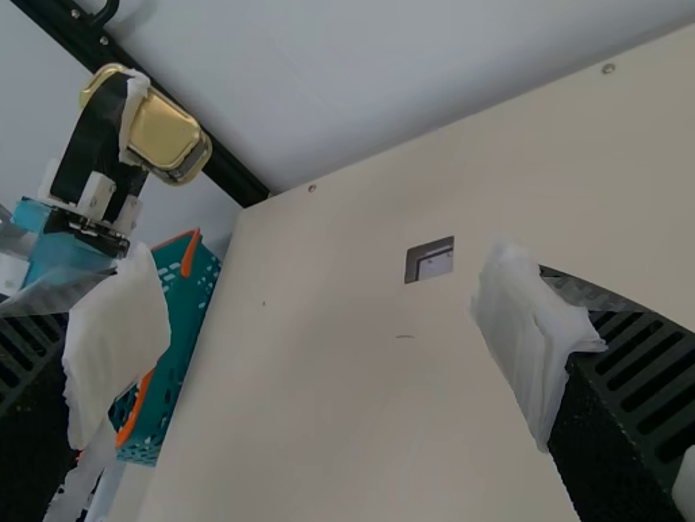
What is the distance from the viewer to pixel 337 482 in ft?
1.70

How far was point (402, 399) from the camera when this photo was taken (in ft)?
1.72

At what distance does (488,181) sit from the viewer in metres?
0.62

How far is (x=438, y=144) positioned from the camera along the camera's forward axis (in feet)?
2.34

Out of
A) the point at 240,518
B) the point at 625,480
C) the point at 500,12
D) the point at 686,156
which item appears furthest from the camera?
the point at 500,12

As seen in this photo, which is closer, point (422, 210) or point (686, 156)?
point (686, 156)

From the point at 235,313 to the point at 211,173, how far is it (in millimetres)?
249

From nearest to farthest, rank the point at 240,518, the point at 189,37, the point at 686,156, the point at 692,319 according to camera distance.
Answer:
the point at 692,319 → the point at 686,156 → the point at 240,518 → the point at 189,37

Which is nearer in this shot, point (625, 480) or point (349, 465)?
point (625, 480)

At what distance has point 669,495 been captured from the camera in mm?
62

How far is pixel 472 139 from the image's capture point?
675mm

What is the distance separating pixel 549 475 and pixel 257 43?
629mm

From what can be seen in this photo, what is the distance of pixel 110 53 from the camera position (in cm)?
74.1

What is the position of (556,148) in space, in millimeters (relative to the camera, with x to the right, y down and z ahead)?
(230, -124, 587)

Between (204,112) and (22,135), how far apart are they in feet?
1.17

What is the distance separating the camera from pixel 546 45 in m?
0.67

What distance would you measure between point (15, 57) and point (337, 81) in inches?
19.02

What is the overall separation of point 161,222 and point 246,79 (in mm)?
412

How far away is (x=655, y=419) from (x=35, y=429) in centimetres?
9.0

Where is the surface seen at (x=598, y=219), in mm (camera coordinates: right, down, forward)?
(240, -39, 506)

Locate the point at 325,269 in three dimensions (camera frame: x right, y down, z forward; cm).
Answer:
(-3.0, 1.2, 70.7)

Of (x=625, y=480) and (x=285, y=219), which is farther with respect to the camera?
(x=285, y=219)

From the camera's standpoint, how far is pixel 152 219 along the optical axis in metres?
1.07
